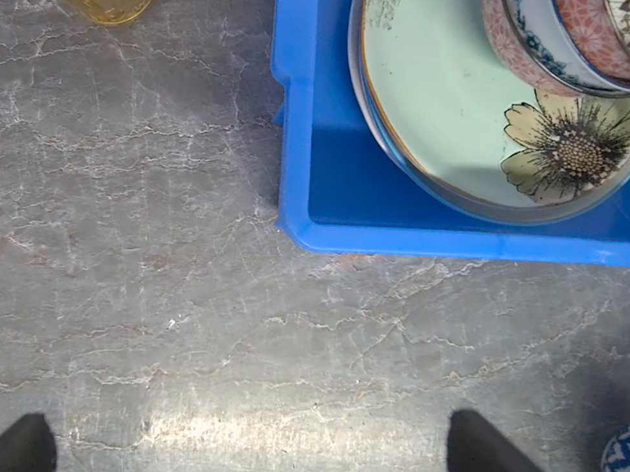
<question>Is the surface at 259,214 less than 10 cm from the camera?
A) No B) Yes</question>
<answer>A) No</answer>
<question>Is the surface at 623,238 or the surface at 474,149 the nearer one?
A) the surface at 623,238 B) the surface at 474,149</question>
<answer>B) the surface at 474,149</answer>
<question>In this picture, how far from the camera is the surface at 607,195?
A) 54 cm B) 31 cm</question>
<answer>B) 31 cm</answer>
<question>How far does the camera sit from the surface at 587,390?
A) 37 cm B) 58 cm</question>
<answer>A) 37 cm</answer>
